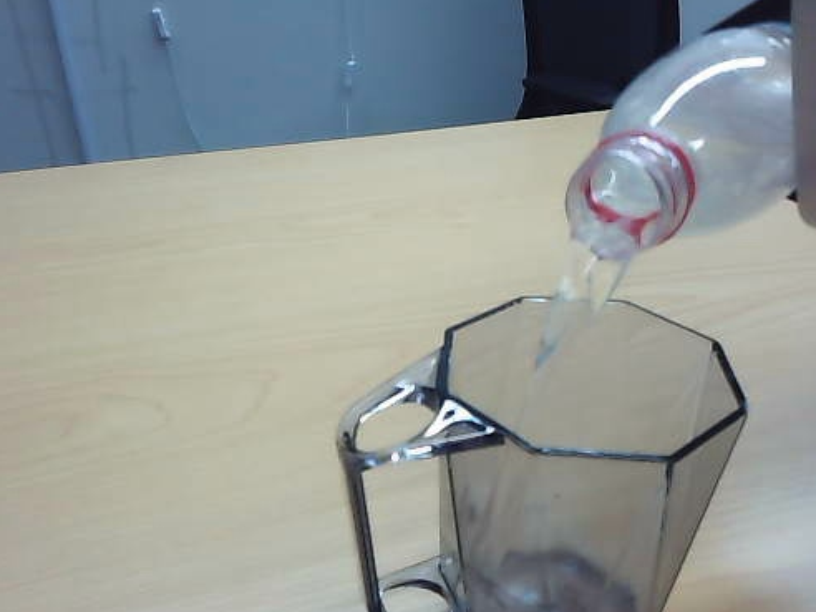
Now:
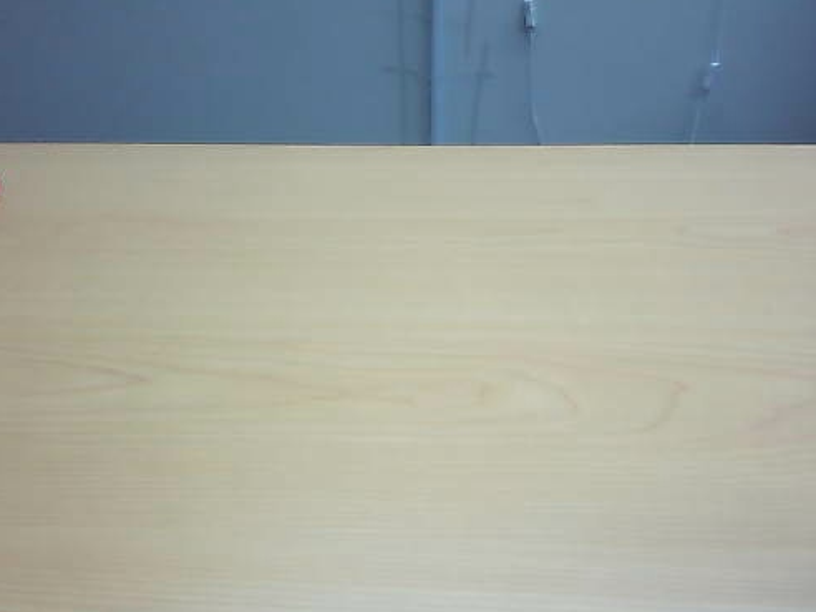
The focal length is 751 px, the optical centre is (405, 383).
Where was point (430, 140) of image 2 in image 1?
[80, 158]
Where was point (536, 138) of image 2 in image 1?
[199, 148]
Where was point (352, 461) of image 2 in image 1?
out of view
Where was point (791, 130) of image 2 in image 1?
[431, 117]
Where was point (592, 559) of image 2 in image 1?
[173, 566]
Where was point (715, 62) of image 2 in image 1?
[351, 60]
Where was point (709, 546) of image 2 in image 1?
[286, 521]
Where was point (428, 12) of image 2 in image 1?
[50, 28]
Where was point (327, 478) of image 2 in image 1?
out of view
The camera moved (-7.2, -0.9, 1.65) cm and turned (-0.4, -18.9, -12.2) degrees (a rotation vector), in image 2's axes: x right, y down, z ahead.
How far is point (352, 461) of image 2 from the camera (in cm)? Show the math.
Match in image 1: out of view, so can't triangulate
Estimated depth ≈ 32.4 cm
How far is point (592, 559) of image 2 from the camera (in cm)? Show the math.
Match in image 1: (173, 566)
Lens distortion: small
With the camera's turn undone = (173, 566) rotated by (0.4, 18.9, 12.2) degrees = (395, 526)
Shift in x = 395 − 592 = -197 px
Pixels from centre = 395 − 405 = -10 px
Depth = (focal length × move right − pixels from centre × move ahead) / shift = (751 × (-7.2) − (-10) × 1.65) / (-197) = (-5407.2 − (-16.5)) / (-197) = -5390.7 / (-197) = 27.4 cm
